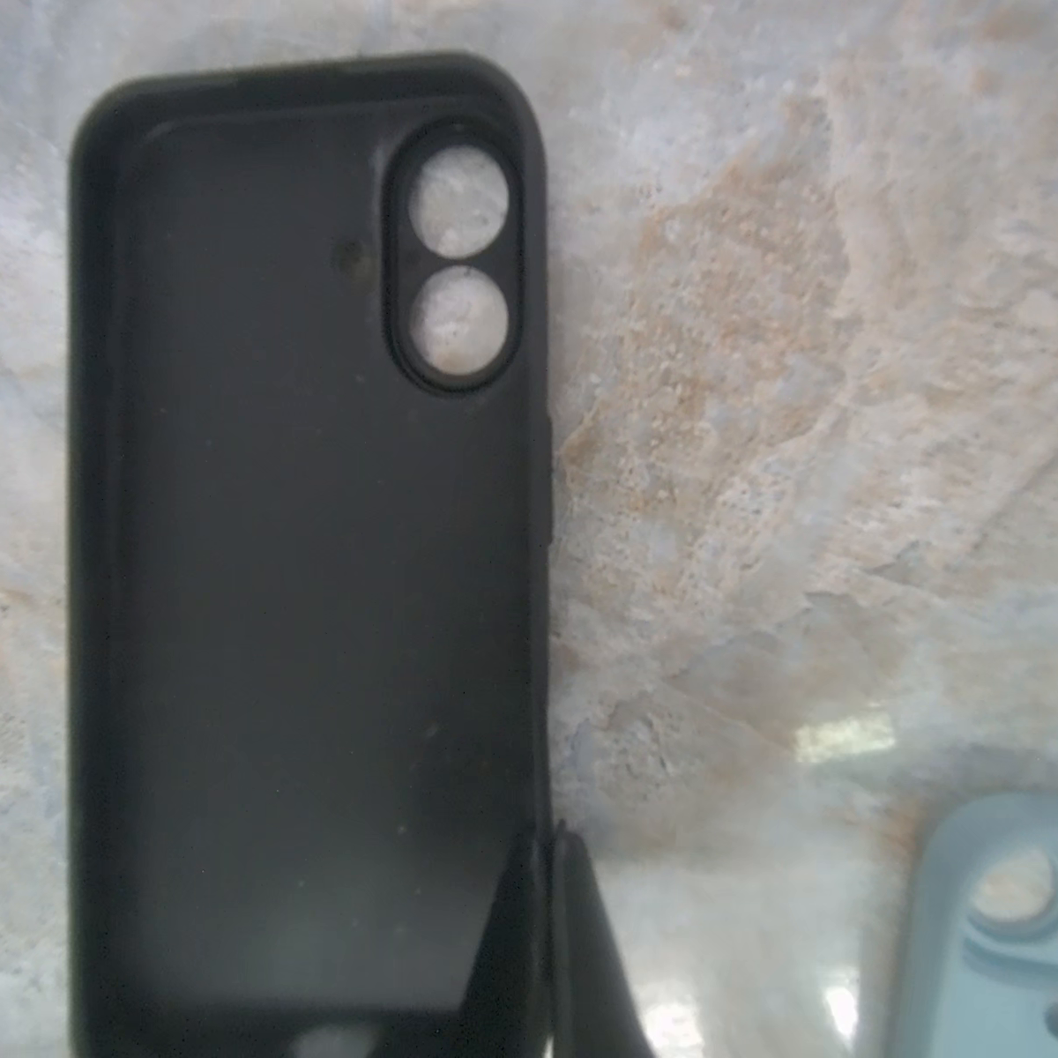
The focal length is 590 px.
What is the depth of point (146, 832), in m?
0.11
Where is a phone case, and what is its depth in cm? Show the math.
Position in the image: (311, 494)
Edge pixels: (70, 557), (546, 557)
Apparent size = 546 - 70 = 476 px
Actual size ~ 8.5 cm
Depth = focal length * actual size / apparent size = 590 * 8.5 / 476 = 10.5 cm
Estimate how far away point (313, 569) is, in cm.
10.2
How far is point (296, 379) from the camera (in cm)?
10.1
